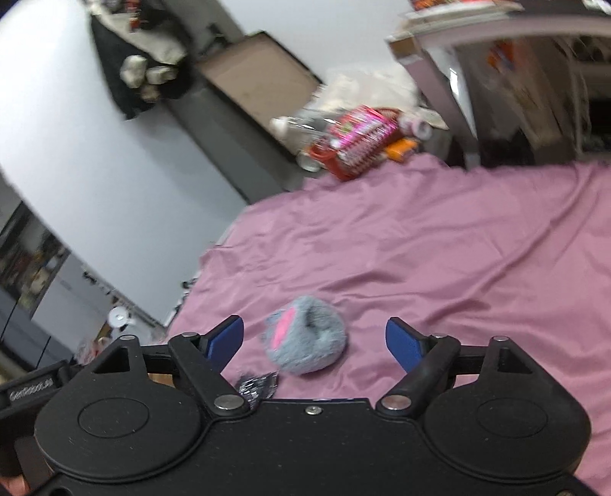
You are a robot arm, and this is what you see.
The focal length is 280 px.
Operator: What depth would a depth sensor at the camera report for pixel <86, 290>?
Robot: The distance between the lens and pixel <86, 290> is 1.856 metres.
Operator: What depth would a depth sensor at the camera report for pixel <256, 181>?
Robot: The distance between the lens and pixel <256, 181> is 1.538 metres.
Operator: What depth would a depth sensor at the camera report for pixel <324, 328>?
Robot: The distance between the lens and pixel <324, 328> is 0.298 metres.
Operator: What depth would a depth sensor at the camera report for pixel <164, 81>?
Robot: The distance between the lens and pixel <164, 81> is 0.908 metres.
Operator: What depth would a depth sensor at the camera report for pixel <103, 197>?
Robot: The distance between the lens and pixel <103, 197> is 1.093 metres.
